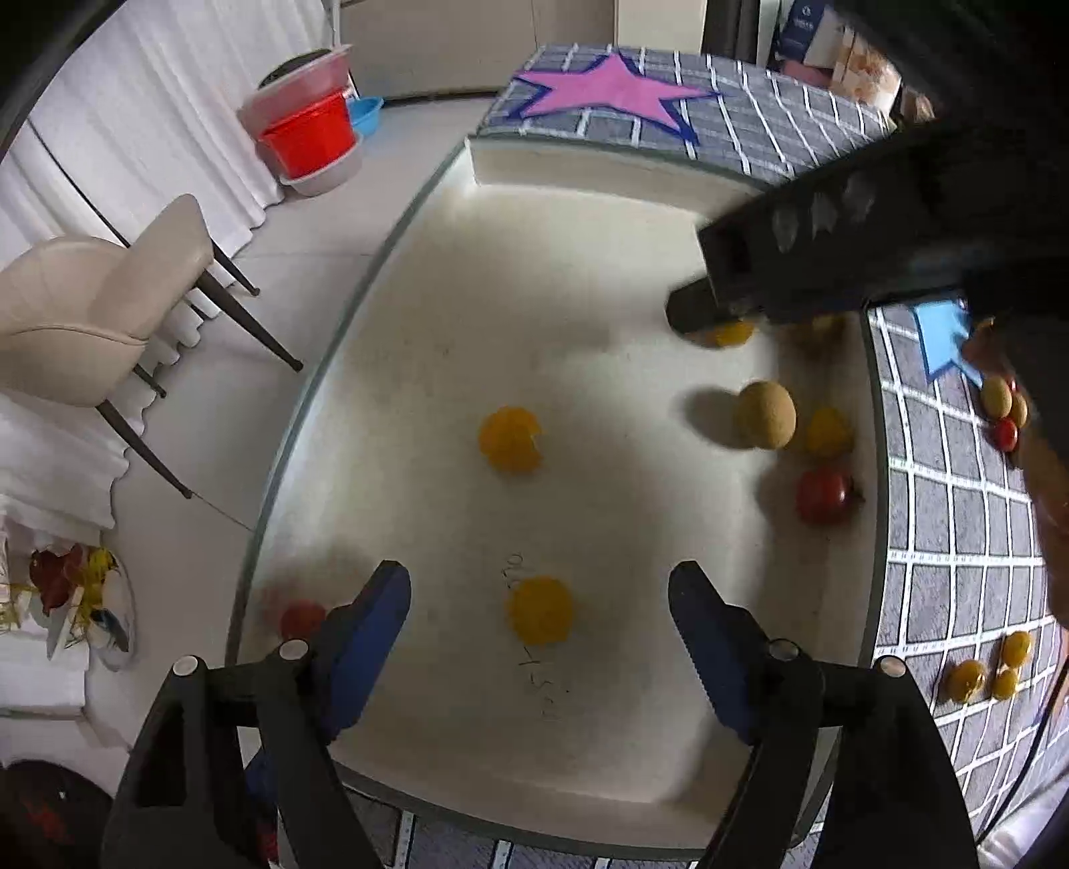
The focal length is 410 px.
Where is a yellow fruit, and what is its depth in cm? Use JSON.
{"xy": [540, 609], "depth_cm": 11.9}
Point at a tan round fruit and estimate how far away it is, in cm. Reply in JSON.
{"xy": [766, 415], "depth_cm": 12.9}
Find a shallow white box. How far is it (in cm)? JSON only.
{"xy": [507, 313], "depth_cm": 17.1}
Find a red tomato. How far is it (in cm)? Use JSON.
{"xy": [824, 494], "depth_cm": 12.1}
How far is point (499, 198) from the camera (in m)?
0.202
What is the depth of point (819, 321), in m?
0.141
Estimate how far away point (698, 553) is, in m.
0.134
